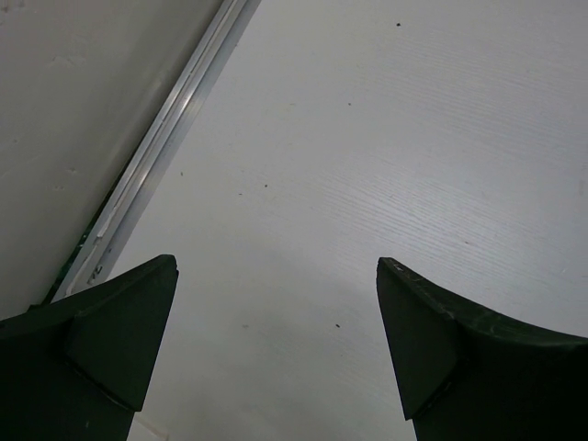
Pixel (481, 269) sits 12.5in from the camera.
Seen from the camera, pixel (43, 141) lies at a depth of 13.6in.
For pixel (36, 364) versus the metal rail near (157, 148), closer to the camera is pixel (36, 364).
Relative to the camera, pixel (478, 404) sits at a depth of 2.7in.
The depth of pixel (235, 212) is 14.4in.
